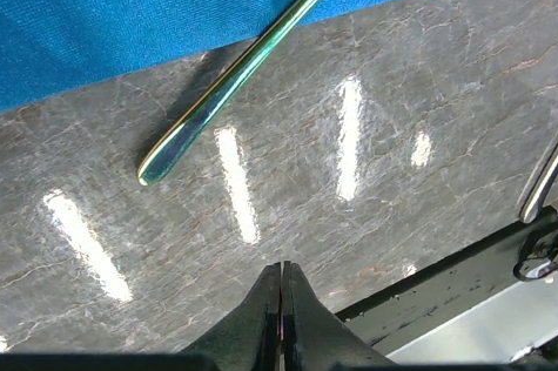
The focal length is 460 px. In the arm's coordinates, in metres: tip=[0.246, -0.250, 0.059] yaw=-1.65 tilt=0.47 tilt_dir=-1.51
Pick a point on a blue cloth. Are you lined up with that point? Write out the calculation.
Blue cloth: at (19, 17)
Spot straight below the gripper: (221, 176)
Offset right in the image ≈ -0.045 m
Offset up in the image ≈ 0.081 m
Image right, in the arm's axes = (cos(yaw), sin(yaw)) = (cos(-1.65), sin(-1.65)) = (-0.079, -0.997)
Image up, in the arm's axes = (-sin(yaw), cos(yaw)) = (0.997, -0.079)
Move = offset right · image right + offset up · image up = -0.045 · (-0.079, -0.997) + 0.081 · (0.997, -0.079) = (0.084, 0.038) m
Goal = tip + move = (0.246, -0.250) + (0.084, 0.038) = (0.330, -0.212) m
Distance to move = √(0.084² + 0.038²) = 0.092 m
Lined up (within 0.02 m)? 0.092 ≥ 0.02, so no
